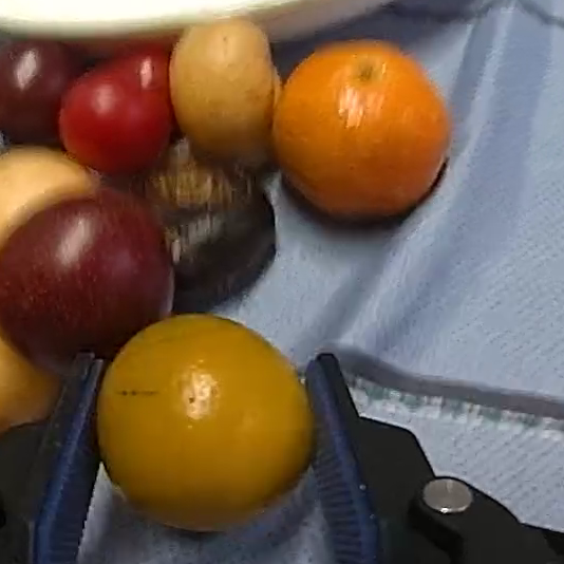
Which of the dark red plum or the round yellow-orange fruit near (204, 439) would a wiper moving downward from the image's top border reach sooner?
Answer:
The dark red plum
Which way would a fan aimed from the dark red plum at the round yellow-orange fruit near (204, 439) push the air, right or left as seen by the camera?
Answer:
Right
Is the pixel column number of the dark red plum higher than that of the image's centre column?
Answer:
No
If this photo were turned upside down, which would then appear higher in it: the dark red plum or the round yellow-orange fruit near (204, 439)?
Answer:
The round yellow-orange fruit
